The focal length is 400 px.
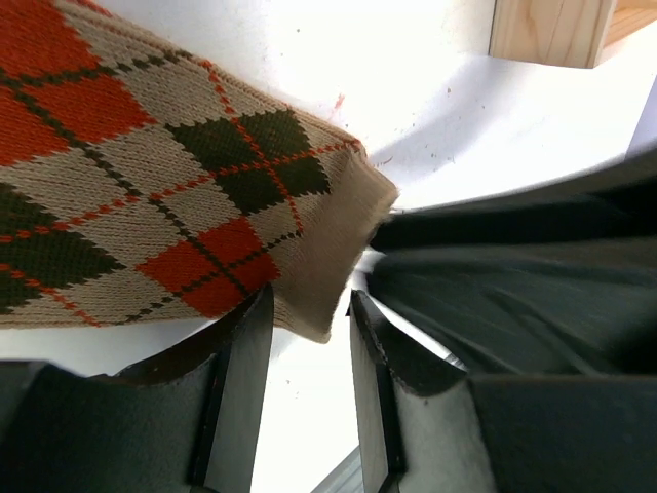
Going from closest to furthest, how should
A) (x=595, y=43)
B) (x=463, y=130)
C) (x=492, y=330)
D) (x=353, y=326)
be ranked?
(x=492, y=330), (x=353, y=326), (x=595, y=43), (x=463, y=130)

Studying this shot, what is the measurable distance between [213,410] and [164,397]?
0.024m

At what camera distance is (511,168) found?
0.283 metres

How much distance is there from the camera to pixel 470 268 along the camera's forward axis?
0.100m

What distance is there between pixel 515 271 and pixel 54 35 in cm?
11.2

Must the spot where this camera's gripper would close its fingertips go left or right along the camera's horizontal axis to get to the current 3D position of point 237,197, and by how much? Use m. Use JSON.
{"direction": "left", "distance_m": 0.022}

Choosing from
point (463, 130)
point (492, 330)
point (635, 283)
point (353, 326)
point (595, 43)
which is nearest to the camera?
point (635, 283)

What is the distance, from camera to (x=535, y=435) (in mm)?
30

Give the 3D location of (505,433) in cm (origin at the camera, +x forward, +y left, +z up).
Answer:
(3.0, -1.3, -1.4)

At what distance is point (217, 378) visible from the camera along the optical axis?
7.8cm

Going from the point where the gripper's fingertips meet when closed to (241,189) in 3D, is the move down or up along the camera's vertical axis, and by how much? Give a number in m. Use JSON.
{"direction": "up", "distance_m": 0.036}

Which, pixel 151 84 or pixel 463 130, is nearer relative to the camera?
pixel 151 84

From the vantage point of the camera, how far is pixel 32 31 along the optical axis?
77mm

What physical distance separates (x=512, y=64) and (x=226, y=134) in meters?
0.187

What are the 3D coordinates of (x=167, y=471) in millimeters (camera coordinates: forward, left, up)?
(61, 25, -34)

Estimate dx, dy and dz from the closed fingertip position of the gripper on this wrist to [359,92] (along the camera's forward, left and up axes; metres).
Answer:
(0.004, -0.018, 0.078)

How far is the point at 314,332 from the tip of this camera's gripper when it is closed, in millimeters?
19

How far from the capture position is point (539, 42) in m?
0.185

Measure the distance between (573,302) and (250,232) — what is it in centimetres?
9.5

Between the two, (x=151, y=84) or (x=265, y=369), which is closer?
(x=151, y=84)

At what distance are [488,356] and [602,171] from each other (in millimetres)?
65

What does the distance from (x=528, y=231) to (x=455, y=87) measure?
105 millimetres

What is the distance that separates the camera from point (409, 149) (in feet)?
0.624

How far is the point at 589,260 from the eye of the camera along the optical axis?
9.3 cm

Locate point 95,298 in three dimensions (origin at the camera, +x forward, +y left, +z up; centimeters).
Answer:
(10.8, 6.3, -1.3)

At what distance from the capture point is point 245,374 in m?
0.102

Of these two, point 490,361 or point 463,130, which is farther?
point 463,130
